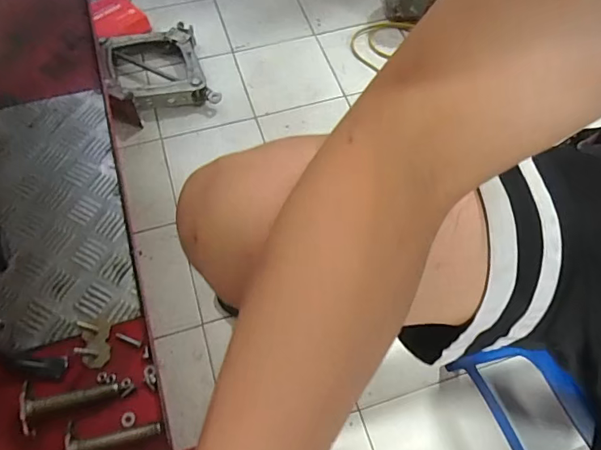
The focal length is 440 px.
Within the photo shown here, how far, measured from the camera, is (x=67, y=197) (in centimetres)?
61.5

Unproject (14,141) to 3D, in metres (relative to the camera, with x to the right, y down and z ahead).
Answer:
(-0.424, -0.124, 0.655)

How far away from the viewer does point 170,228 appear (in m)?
0.801

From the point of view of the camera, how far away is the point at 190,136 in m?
0.887

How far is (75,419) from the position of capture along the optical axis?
482 millimetres

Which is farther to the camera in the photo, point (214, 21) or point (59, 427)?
point (214, 21)

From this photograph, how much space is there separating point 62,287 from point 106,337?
0.297ft

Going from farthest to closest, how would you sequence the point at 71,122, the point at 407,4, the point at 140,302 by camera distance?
the point at 407,4 → the point at 71,122 → the point at 140,302

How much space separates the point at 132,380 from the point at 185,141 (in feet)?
1.661

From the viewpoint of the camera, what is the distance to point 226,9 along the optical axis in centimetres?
105.1

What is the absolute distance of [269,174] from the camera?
25.6 cm

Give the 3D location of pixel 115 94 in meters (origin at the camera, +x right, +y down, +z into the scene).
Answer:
(-0.355, -0.251, 0.850)

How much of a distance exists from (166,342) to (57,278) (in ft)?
0.675

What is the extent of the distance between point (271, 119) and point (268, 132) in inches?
1.27

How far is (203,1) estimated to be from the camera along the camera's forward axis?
1.069 m

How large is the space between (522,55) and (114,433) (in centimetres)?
50.8

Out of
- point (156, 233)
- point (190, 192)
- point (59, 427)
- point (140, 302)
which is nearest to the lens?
point (190, 192)

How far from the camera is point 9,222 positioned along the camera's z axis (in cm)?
58.5

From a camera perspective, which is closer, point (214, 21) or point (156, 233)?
point (156, 233)

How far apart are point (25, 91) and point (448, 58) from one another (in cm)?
79.4

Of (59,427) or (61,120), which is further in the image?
(61,120)

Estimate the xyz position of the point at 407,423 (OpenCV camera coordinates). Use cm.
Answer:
(16.1, 29.7, 66.4)

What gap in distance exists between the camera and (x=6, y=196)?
0.605m
